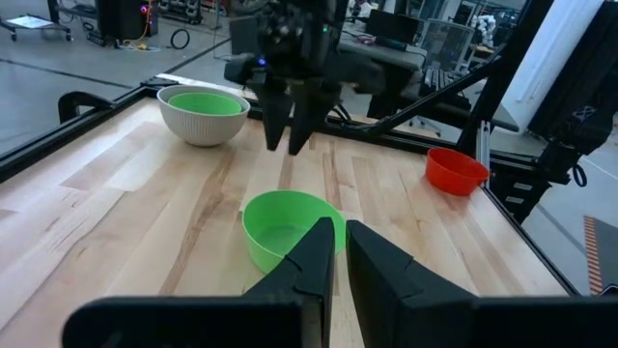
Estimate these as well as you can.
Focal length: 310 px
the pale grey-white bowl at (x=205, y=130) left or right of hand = left
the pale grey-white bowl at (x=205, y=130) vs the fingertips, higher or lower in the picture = higher
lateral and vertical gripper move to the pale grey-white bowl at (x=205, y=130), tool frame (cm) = 17.8 left / 4.2 down
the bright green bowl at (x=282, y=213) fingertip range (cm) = 29.7
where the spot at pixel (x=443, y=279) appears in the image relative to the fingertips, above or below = below
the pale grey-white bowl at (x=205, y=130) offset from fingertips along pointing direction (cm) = 38.7
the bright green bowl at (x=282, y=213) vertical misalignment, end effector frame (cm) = 12.5 down
